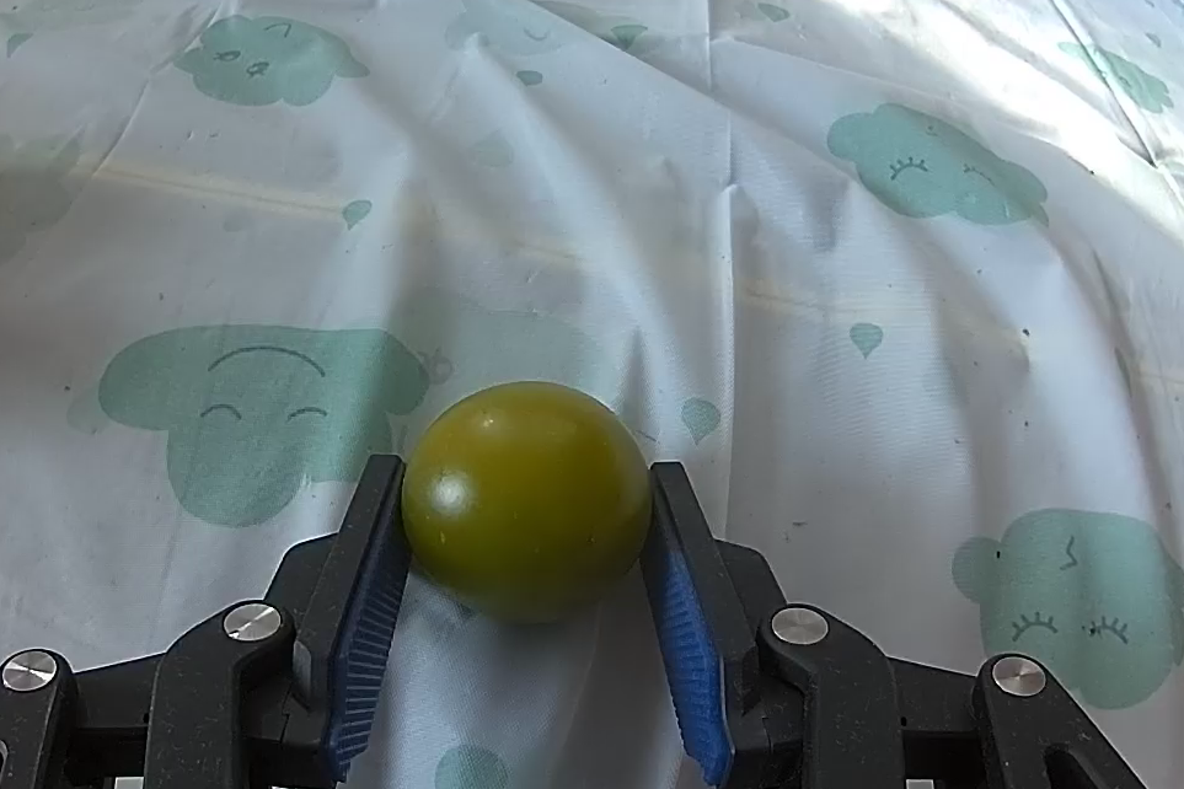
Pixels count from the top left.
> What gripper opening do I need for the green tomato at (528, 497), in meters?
Approximately 0.035 m
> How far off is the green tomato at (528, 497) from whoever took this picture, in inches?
Approximately 3.8 in
